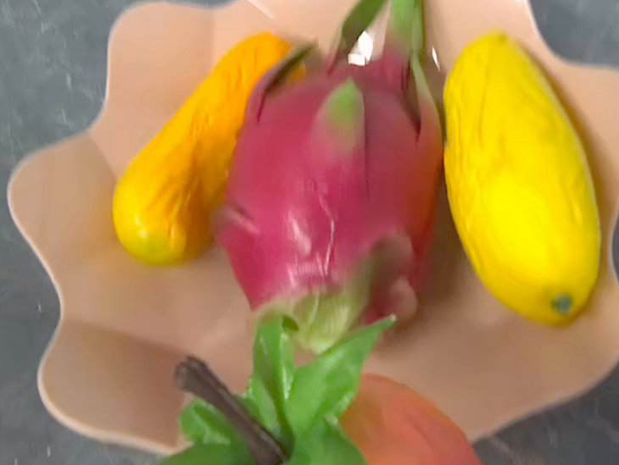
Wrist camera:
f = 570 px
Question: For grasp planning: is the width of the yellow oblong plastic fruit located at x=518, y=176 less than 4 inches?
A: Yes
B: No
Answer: A

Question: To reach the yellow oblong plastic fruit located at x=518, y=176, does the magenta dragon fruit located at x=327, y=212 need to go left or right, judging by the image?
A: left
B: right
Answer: B

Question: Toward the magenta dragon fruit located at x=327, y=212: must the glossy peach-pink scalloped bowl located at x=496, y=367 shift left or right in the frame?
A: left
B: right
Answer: A

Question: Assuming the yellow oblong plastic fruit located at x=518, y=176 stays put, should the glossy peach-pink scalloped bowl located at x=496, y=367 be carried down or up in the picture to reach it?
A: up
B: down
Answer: A

